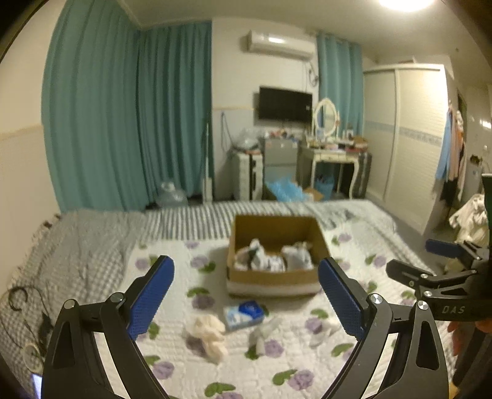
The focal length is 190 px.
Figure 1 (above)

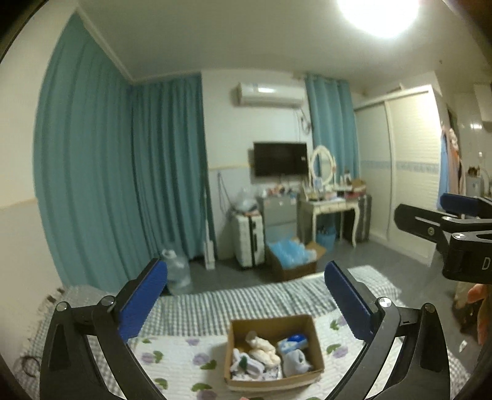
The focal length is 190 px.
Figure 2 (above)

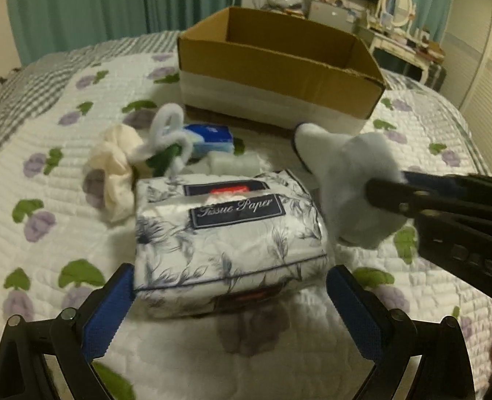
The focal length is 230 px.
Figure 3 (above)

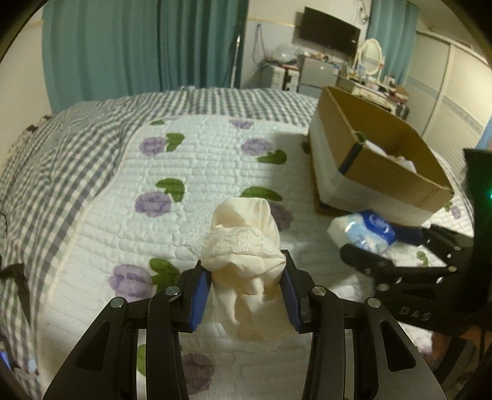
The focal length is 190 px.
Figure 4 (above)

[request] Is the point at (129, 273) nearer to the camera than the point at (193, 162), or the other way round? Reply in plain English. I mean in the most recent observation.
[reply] Depth-wise, of the point at (193, 162) and the point at (129, 273), the nearer is the point at (129, 273).
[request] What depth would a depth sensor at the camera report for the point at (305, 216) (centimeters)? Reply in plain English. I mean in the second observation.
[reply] The camera sees the point at (305, 216) at a depth of 230 cm.
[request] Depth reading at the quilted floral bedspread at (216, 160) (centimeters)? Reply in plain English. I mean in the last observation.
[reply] The quilted floral bedspread at (216, 160) is at a depth of 26 cm.
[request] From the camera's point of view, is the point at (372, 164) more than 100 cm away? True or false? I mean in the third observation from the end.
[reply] True.
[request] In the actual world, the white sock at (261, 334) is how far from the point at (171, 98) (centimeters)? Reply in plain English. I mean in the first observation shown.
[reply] Going straight from the white sock at (261, 334) to the point at (171, 98) covers 238 cm.
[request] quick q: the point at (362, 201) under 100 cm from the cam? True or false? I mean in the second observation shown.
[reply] False.
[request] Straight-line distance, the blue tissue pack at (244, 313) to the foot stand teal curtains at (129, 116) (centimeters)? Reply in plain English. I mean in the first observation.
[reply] The estimated distance from the foot stand teal curtains at (129, 116) to the blue tissue pack at (244, 313) is 213 cm.
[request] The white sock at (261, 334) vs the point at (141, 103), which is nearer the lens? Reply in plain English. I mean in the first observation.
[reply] The nearer to the camera, of the white sock at (261, 334) and the point at (141, 103), is the white sock at (261, 334).
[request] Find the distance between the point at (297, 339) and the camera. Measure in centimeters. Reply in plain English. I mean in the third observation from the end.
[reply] The camera sees the point at (297, 339) at a depth of 40 cm.
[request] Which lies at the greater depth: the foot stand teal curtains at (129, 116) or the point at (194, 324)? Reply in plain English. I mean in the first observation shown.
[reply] Out of the foot stand teal curtains at (129, 116) and the point at (194, 324), the one further from the camera is the foot stand teal curtains at (129, 116).
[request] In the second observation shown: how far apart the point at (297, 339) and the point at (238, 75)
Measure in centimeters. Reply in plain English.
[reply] The point at (297, 339) and the point at (238, 75) are 270 cm apart.
